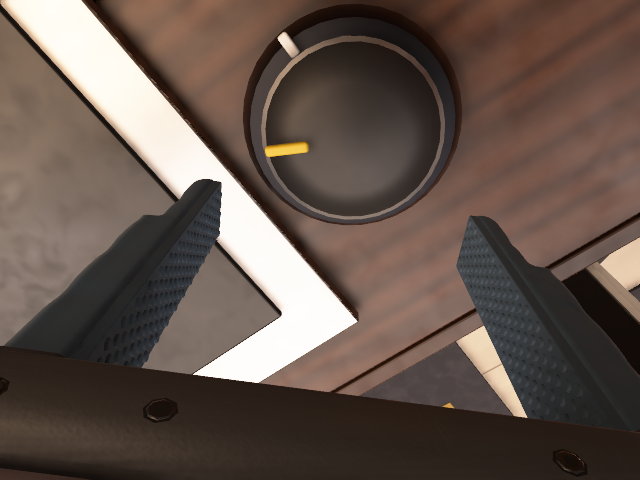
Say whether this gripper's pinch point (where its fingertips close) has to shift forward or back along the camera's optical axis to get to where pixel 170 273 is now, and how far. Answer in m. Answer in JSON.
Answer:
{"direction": "back", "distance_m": 0.065}

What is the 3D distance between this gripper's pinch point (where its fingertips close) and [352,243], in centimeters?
15.1

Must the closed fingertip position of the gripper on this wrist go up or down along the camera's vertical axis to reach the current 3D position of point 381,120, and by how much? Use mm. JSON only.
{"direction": "up", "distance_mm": 57}

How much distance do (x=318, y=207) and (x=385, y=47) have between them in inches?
3.77

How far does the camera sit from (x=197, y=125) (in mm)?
322

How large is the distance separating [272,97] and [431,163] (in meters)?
0.097

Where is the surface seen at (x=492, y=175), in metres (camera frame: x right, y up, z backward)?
(0.115, 0.043, -0.334)

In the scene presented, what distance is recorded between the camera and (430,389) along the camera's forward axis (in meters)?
1.530

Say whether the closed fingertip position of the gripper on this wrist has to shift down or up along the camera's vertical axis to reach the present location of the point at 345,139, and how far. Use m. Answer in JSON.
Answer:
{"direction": "up", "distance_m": 0.048}

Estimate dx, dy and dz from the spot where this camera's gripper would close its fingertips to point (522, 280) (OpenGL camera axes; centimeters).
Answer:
(5.2, -1.9, 5.6)

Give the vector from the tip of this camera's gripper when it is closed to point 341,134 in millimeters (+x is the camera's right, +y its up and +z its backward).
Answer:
(2, 51, -62)

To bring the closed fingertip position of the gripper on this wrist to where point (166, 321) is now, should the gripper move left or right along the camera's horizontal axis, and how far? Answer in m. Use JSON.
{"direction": "left", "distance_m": 0.054}

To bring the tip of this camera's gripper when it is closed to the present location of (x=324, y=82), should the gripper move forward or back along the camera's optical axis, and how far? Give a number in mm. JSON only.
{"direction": "forward", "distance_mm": 53}

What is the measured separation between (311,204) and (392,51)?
0.314ft

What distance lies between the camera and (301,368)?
0.405 metres

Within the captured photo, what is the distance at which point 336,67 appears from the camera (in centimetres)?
26.0

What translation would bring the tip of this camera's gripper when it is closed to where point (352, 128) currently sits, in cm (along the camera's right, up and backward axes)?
(0.8, 5.4, -6.1)

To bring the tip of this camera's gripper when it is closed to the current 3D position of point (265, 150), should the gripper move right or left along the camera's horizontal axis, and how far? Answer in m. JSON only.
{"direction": "left", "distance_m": 0.039}

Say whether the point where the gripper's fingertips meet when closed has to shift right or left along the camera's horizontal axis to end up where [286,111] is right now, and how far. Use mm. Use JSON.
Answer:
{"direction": "left", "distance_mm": 27}

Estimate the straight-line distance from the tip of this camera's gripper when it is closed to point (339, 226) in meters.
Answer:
0.146
